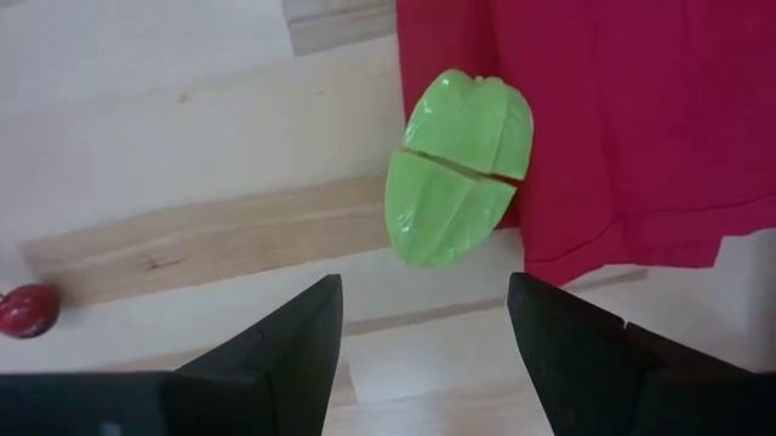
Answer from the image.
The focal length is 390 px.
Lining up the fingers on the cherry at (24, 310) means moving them 17.4 cm left and 4.4 cm down.
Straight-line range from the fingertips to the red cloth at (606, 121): 10.2 cm.
